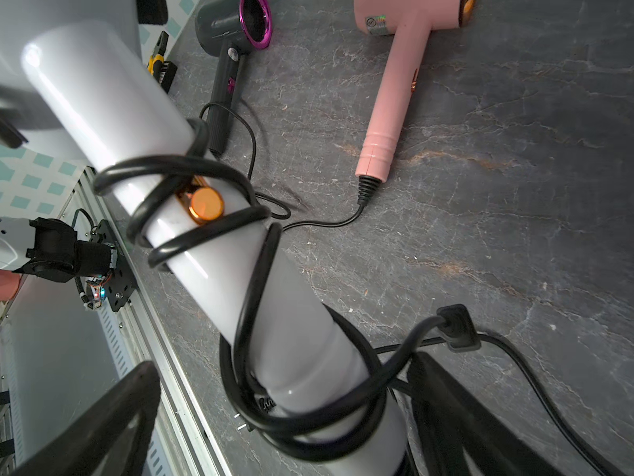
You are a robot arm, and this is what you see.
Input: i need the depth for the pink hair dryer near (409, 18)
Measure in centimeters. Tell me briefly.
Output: Roughly 27.5 centimeters.
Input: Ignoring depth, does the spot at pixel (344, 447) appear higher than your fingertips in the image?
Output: No.
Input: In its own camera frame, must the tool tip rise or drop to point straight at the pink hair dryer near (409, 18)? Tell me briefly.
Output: Up, in its own frame.
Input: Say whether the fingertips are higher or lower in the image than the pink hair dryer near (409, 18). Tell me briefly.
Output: In the image, the fingertips appear lower than the pink hair dryer near (409, 18).
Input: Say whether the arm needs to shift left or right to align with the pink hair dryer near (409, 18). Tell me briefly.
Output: Right!
